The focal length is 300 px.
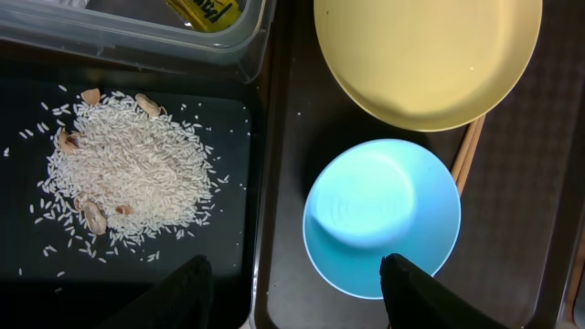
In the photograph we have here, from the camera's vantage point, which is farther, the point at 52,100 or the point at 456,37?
the point at 456,37

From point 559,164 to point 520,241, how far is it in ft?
0.266

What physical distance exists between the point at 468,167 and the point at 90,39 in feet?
1.059

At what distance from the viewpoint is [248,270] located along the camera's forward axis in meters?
0.253

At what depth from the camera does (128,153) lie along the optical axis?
0.739 feet

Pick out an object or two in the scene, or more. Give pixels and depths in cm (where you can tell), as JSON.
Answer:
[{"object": "yellow-green wrapper", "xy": [206, 12]}, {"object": "light blue bowl", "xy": [381, 219], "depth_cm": 26.1}]

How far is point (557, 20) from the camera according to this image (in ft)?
0.853

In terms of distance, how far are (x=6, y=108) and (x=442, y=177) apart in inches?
12.82

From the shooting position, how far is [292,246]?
10.10 inches

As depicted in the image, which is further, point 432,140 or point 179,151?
point 432,140

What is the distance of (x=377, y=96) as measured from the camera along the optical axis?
247 millimetres

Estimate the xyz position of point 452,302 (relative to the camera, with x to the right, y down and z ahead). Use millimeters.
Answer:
(34, 29, 63)

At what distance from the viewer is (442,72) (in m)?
0.251

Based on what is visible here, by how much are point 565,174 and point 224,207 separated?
0.318 metres

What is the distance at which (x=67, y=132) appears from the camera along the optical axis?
0.728 feet

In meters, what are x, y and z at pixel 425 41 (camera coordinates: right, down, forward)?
(0.109, -0.103, 0.247)

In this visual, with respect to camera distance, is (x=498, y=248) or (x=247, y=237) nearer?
(x=247, y=237)

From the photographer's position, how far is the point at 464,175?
265 millimetres
